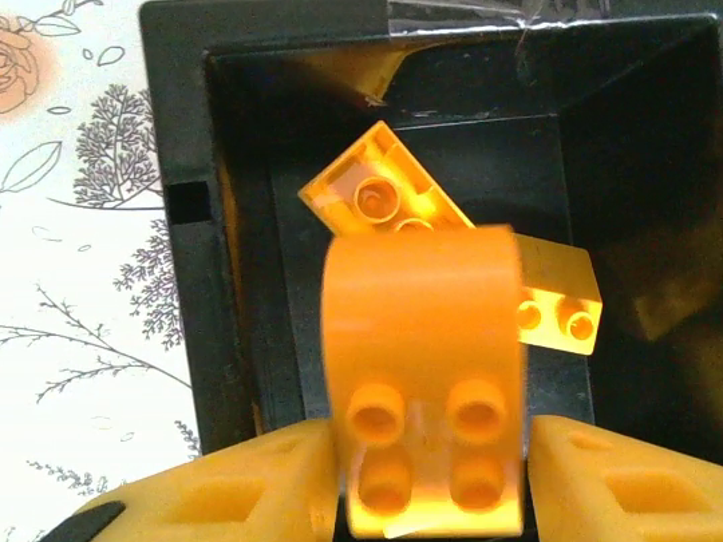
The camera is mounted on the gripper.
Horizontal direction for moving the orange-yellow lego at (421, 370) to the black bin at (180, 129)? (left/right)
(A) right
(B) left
B
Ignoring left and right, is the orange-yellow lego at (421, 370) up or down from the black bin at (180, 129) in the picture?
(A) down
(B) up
A
